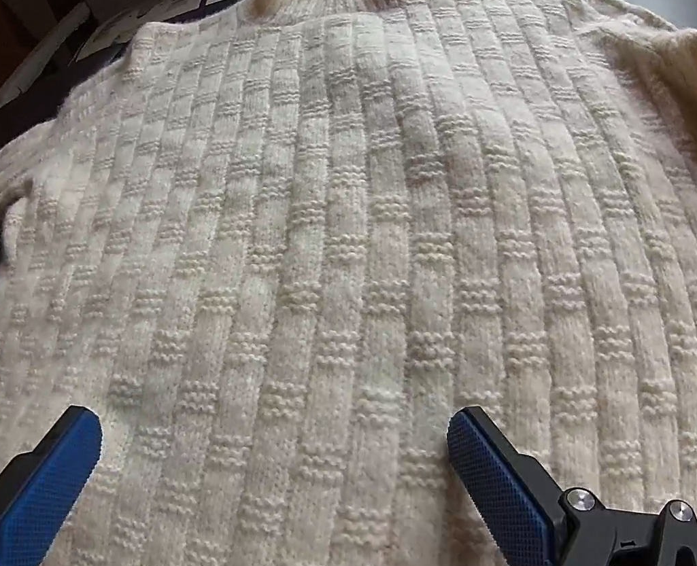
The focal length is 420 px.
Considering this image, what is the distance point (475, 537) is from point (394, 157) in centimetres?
13.8

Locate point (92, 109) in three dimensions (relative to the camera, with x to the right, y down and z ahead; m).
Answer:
(-0.190, -0.136, 0.257)

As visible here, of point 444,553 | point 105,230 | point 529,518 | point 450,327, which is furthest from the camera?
point 105,230

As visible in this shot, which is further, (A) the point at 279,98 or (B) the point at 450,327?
(A) the point at 279,98

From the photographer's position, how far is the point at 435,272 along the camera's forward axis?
13.7 cm

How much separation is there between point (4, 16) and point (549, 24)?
152.7 centimetres

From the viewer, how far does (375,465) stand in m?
0.113

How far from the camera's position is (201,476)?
11.8cm

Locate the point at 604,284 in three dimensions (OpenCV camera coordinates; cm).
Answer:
(8.5, 0.1, 11.9)

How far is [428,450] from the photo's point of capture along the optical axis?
0.368ft

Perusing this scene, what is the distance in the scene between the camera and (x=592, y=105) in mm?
157

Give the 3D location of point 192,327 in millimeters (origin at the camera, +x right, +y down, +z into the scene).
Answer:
(-56, 17, 144)

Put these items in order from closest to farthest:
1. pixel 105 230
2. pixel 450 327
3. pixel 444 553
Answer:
pixel 444 553, pixel 450 327, pixel 105 230

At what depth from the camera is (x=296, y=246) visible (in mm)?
154

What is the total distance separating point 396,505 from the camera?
0.346 feet

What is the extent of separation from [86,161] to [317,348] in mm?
202

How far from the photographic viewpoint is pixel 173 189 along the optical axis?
0.185 meters

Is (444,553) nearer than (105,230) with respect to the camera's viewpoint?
Yes

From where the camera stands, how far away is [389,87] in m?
0.185

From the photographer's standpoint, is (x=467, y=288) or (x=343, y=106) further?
(x=343, y=106)

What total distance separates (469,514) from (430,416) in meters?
0.032

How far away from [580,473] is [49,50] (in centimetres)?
105.6

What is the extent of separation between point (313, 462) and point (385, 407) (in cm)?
2.7
